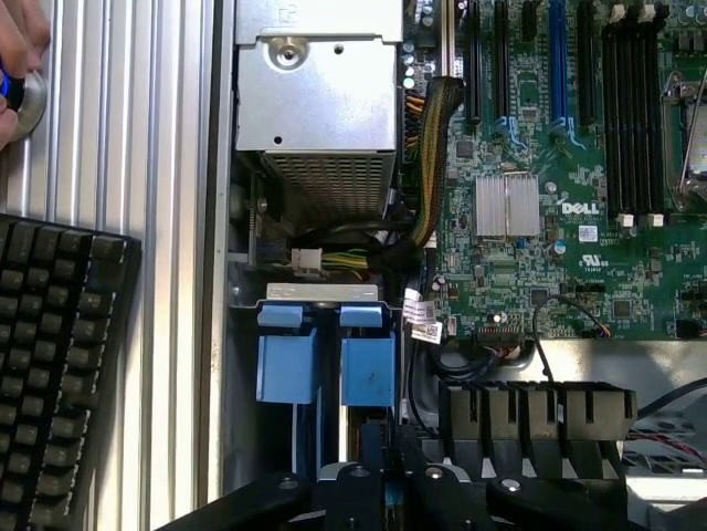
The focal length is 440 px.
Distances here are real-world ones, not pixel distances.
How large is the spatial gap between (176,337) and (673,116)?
0.400m

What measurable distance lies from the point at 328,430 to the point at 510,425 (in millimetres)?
96

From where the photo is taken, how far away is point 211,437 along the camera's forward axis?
0.507ft

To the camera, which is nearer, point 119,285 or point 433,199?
point 433,199

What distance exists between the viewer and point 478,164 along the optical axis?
309 mm

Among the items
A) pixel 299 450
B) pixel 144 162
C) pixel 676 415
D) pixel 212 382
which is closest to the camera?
pixel 212 382

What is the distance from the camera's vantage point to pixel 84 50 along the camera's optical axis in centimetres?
35.0

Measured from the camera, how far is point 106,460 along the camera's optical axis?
32.9cm

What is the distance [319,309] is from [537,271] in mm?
190

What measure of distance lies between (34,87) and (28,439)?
264 mm

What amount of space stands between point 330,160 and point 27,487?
308 millimetres

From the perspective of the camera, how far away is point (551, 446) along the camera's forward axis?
0.223 m

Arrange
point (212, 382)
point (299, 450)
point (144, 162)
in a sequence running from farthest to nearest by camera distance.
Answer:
point (144, 162), point (299, 450), point (212, 382)

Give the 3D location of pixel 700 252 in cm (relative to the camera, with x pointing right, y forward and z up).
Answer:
(24.4, 30.1, 1.3)

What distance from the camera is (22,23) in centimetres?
32.6

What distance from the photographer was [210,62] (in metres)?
0.348

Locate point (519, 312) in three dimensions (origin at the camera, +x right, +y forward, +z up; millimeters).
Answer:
(116, 301, -29)

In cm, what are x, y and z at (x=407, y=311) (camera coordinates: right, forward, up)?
(3.0, 24.4, -2.3)

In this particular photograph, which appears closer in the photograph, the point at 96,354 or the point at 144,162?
the point at 96,354

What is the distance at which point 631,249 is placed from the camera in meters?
0.302

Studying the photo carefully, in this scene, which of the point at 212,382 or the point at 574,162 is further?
the point at 574,162

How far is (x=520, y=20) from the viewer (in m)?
0.315

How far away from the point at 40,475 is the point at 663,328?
1.440 ft
